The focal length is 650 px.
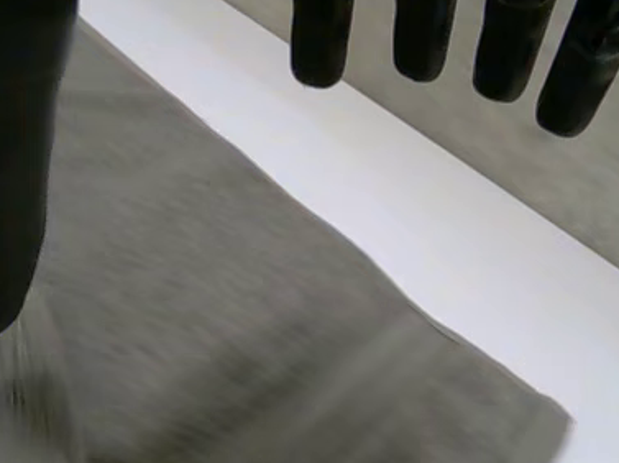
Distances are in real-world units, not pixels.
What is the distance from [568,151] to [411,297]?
0.286m

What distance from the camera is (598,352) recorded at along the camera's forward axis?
485 millimetres

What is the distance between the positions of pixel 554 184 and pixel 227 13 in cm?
40.9

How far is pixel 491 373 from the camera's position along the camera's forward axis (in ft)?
1.381

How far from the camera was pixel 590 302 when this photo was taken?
1.773 feet

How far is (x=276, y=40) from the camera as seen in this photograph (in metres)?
0.750

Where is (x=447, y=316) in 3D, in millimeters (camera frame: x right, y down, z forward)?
(94, 58, 441)

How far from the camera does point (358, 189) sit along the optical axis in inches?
20.94

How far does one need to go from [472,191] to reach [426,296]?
0.208 m

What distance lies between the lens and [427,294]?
1.478 feet

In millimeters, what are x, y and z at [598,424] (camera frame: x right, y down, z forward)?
(191, 128, 419)

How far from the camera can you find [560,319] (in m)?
0.499

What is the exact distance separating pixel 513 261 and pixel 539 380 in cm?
13.4

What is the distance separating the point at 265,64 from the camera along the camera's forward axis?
0.673m

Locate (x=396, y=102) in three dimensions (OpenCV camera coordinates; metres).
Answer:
(0.094, -0.138, 0.707)

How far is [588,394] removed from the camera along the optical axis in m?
0.439
